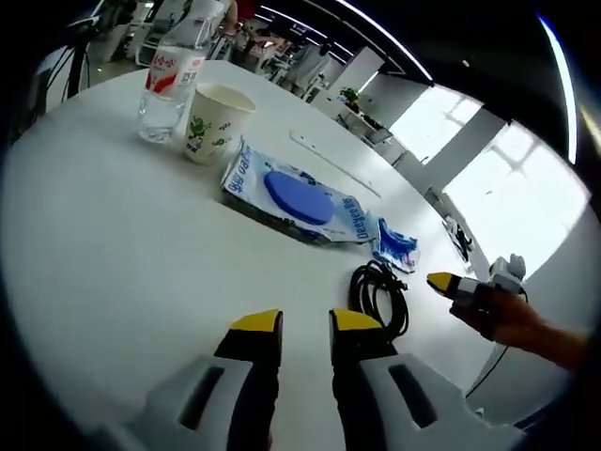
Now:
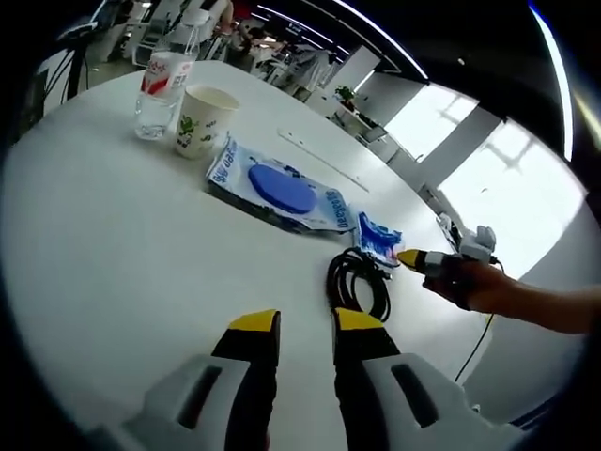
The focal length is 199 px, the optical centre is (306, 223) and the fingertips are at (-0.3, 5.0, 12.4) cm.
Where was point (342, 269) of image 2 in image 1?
[363, 282]
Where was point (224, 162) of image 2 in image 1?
[239, 168]
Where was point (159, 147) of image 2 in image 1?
[166, 150]
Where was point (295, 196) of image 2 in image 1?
[313, 206]
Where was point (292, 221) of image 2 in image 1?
[313, 233]
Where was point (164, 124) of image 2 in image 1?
[172, 126]
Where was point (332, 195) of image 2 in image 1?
[350, 203]
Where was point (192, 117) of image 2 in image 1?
[203, 119]
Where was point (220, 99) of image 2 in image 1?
[235, 99]
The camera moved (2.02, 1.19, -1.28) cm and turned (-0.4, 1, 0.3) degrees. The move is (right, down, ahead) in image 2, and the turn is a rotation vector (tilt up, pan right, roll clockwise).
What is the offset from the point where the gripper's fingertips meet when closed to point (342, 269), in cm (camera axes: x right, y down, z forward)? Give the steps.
In image 1: (363, 282)
Lens distortion: too large to triangulate
Depth ≈ 24.0 cm
Right of the camera = (x - centre x) * depth / focal length = (342 - 306) * 24.0 / 199 = 4.3 cm
Down from the camera = (y - centre y) * depth / focal length = (269 - 223) * 24.0 / 199 = 5.5 cm
From the fingertips = (right, down, depth) - fingertips = (4.3, 5.5, 24.0) - (-0.3, 5.0, 12.4) = (4.6, 0.5, 11.6) cm
Between the fingers? no
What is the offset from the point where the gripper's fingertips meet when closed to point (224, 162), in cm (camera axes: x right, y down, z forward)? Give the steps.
In image 1: (239, 168)
Lens distortion: too large to triangulate
Depth ≈ 21.6 cm
Right of the camera ≈ -9.8 cm
Down from the camera ≈ -7.4 cm
From the fingertips = (right, down, depth) - fingertips = (-9.8, -7.4, 21.6) - (-0.3, 5.0, 12.4) = (-9.5, -12.4, 9.2) cm
Between the fingers? no
